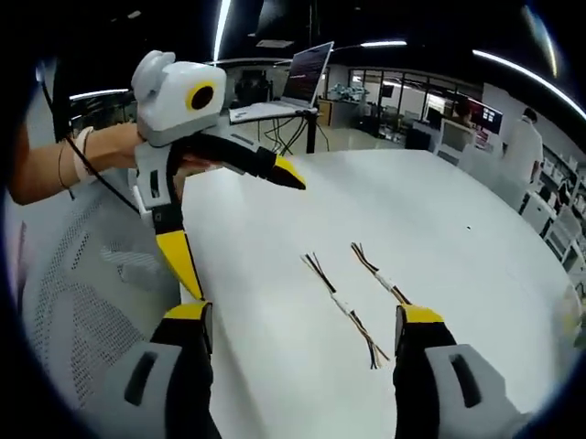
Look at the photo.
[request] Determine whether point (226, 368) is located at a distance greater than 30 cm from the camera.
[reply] no
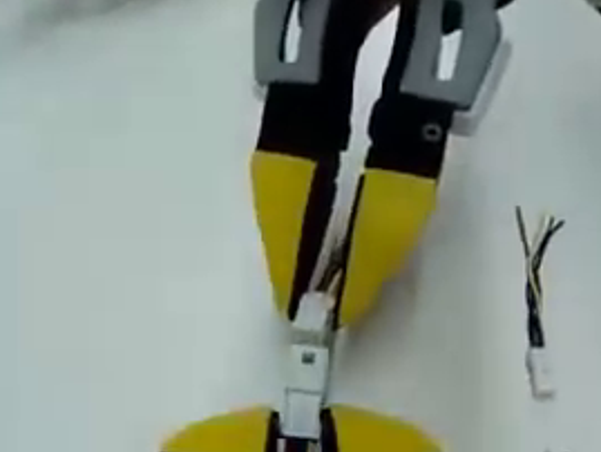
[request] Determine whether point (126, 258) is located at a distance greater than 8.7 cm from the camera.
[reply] yes
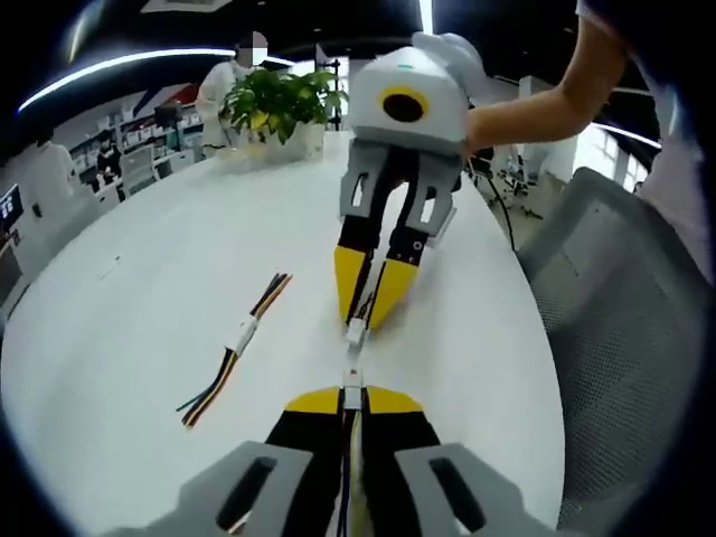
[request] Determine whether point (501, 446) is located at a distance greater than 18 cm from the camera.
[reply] no
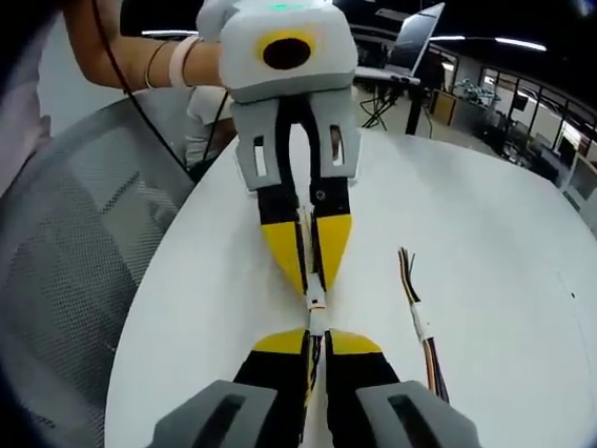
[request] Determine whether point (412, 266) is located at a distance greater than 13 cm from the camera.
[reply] yes
